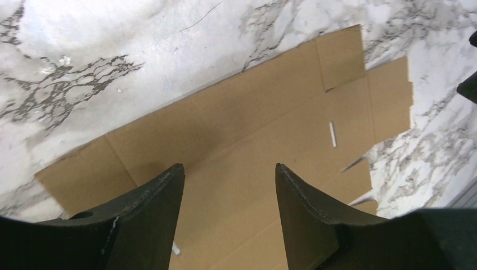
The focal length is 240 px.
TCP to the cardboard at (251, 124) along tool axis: 2.0in
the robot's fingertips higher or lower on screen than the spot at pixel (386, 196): higher
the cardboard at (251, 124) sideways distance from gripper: 0.6in right
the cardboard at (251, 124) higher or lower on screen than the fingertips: higher
